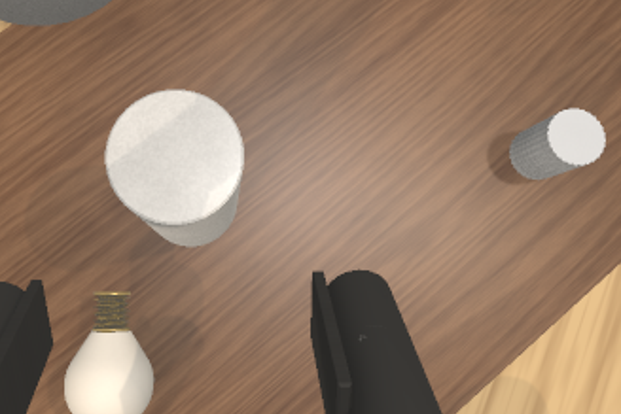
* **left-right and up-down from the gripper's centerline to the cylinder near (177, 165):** left by 0 centimetres, up by 2 centimetres
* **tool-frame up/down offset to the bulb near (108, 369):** down by 5 centimetres
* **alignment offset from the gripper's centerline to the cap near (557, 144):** right by 11 centimetres, up by 0 centimetres
